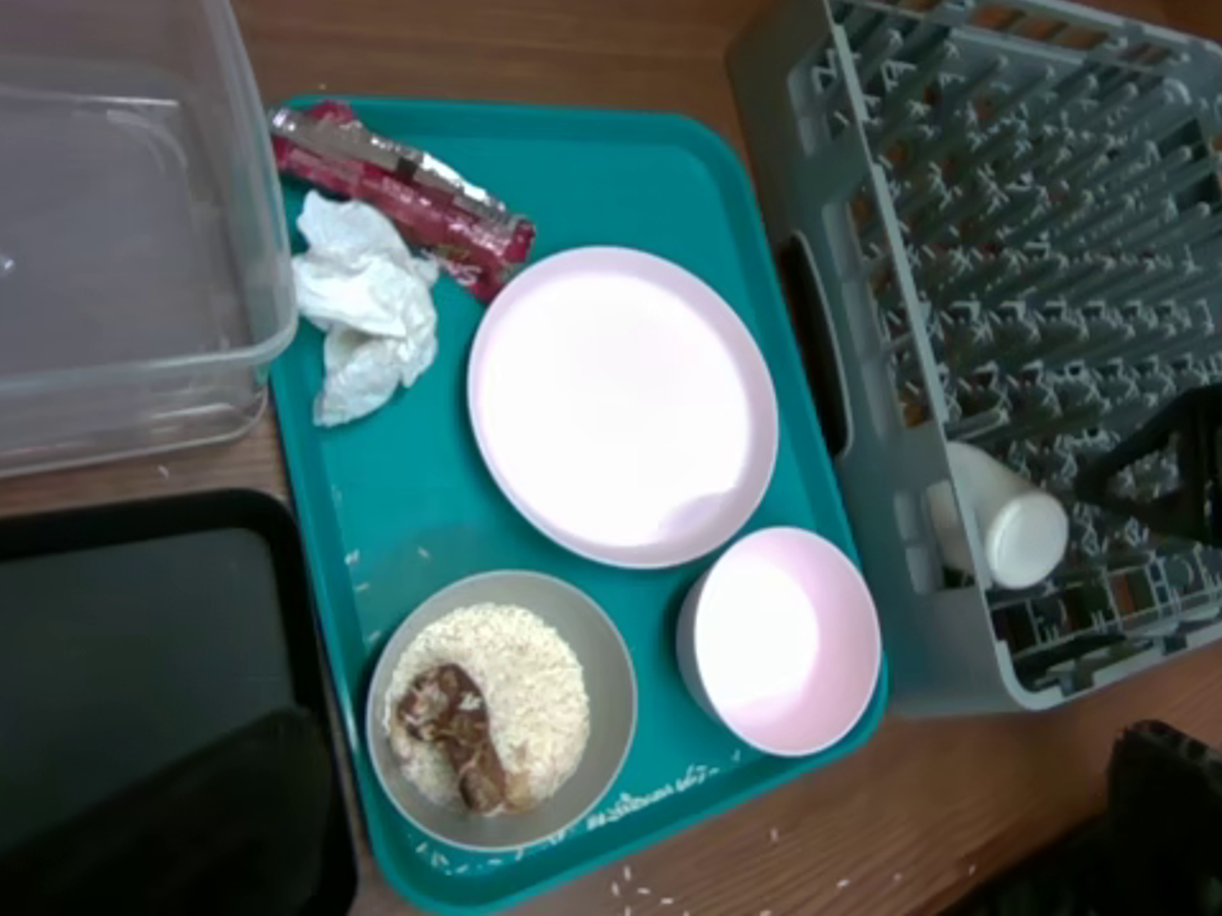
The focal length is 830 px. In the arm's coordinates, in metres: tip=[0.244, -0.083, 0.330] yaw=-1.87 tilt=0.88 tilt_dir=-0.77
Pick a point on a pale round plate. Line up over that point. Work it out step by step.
Pale round plate: at (621, 376)
Going straight down, the gripper lands at: (370, 722)
Gap right in the image ≈ 0.117 m
Gap up in the image ≈ 0.193 m
Image right, in the arm's axes = (cos(yaw), sin(yaw)) = (cos(-1.87), sin(-1.87)) = (-0.295, -0.956)
Image up, in the arm's axes = (-sin(yaw), cos(yaw)) = (0.956, -0.295)
Move = gap right × image right + gap up × image up = 0.117 × (-0.295, -0.956) + 0.193 × (0.956, -0.295) = (0.150, -0.169) m
Goal = tip + move = (0.244, -0.083) + (0.150, -0.169) = (0.394, -0.252) m
Length of the move = √(0.150² + (-0.169)²) = 0.226 m
Lined up before moving (within 0.02 m)? 0.226 ≥ 0.02, so no
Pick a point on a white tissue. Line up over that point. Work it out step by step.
White tissue: at (366, 281)
Going straight down, the gripper lands at: (370, 722)
Gap right in the image ≈ -0.027 m
Gap up in the image ≈ 0.200 m
Image right, in the arm's axes = (cos(yaw), sin(yaw)) = (cos(-1.87), sin(-1.87)) = (-0.295, -0.956)
Image up, in the arm's axes = (-sin(yaw), cos(yaw)) = (0.956, -0.295)
Move = gap right × image right + gap up × image up = -0.027 × (-0.295, -0.956) + 0.200 × (0.956, -0.295) = (0.199, -0.033) m
Goal = tip + move = (0.244, -0.083) + (0.199, -0.033) = (0.443, -0.116) m
Length of the move = √(0.199² + (-0.033)²) = 0.202 m
Lined up before moving (within 0.02 m)? 0.202 ≥ 0.02, so no
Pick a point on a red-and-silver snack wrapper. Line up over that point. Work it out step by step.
Red-and-silver snack wrapper: at (450, 218)
Going straight down, the gripper lands at: (370, 722)
Gap right in the image ≈ 0.007 m
Gap up in the image ≈ 0.247 m
Image right, in the arm's axes = (cos(yaw), sin(yaw)) = (cos(-1.87), sin(-1.87)) = (-0.295, -0.956)
Image up, in the arm's axes = (-sin(yaw), cos(yaw)) = (0.956, -0.295)
Move = gap right × image right + gap up × image up = 0.007 × (-0.295, -0.956) + 0.247 × (0.956, -0.295) = (0.234, -0.080) m
Goal = tip + move = (0.244, -0.083) + (0.234, -0.080) = (0.478, -0.163) m
Length of the move = √(0.234² + (-0.080)²) = 0.247 m
Lined up before moving (within 0.02 m)? 0.247 ≥ 0.02, so no
